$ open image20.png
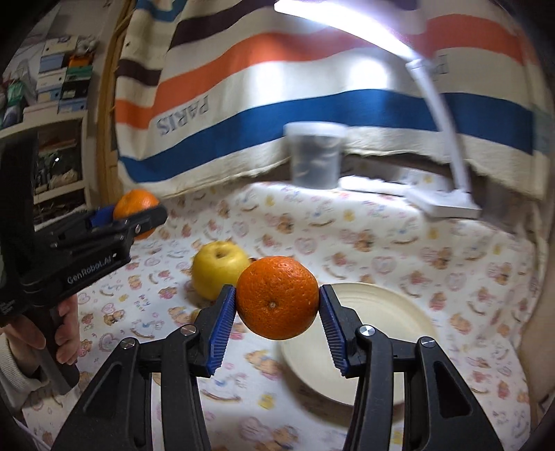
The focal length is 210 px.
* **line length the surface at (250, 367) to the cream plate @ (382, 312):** 7.5 inches
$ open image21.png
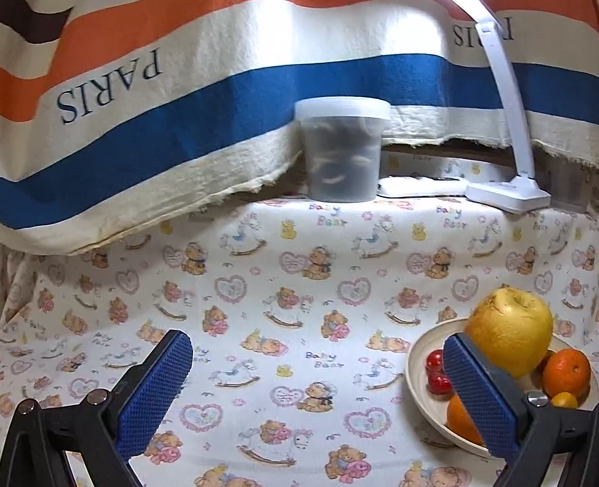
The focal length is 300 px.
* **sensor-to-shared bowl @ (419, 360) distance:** 9.7 inches
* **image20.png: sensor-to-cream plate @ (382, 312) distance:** 10.2 inches
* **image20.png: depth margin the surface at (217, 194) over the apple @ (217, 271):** 5.7 inches
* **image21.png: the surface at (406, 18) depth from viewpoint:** 10.2 inches
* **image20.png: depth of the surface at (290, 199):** 13.3 inches
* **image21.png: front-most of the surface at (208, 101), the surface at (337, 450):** The surface at (337, 450)
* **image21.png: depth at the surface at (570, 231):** 11.1 inches
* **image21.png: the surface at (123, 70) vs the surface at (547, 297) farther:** The surface at (547, 297)
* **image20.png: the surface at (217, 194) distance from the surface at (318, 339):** 12.5 inches
